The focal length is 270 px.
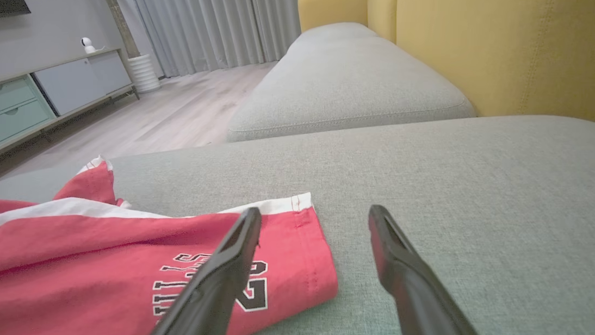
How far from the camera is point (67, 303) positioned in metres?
0.148

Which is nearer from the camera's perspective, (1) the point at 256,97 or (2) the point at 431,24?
(1) the point at 256,97

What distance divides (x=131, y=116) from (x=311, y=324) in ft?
8.680

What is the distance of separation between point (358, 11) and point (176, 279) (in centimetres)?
275.9

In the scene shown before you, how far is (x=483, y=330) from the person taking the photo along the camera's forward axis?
12.9 centimetres

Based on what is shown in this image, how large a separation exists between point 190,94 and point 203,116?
85.5cm

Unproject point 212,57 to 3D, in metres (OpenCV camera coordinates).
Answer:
(-1.115, -1.433, 3.719)

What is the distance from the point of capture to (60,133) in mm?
2252

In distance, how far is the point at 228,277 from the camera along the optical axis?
76 millimetres

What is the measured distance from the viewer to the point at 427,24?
887mm

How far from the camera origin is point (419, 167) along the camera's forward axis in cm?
26.5

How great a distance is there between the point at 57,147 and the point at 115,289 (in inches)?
93.25

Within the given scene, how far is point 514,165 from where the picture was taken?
247mm

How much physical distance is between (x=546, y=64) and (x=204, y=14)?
3.833 metres

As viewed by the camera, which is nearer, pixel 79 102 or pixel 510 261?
pixel 510 261

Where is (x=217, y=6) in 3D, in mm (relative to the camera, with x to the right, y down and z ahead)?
(-960, -1925, 3427)

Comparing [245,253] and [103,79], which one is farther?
[103,79]

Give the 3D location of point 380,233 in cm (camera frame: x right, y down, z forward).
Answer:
(2.8, 2.2, 8.9)

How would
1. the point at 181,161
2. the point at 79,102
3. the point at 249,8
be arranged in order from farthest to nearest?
the point at 249,8
the point at 79,102
the point at 181,161

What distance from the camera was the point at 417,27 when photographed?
1004 millimetres

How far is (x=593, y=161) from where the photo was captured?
237 mm

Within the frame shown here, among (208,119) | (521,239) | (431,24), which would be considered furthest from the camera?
(208,119)

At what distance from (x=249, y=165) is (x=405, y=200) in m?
0.182
